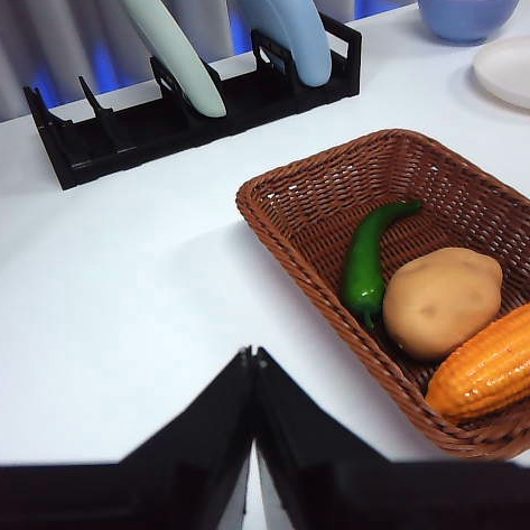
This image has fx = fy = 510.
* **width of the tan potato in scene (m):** 0.061
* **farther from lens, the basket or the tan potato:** basket
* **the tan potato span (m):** 0.087
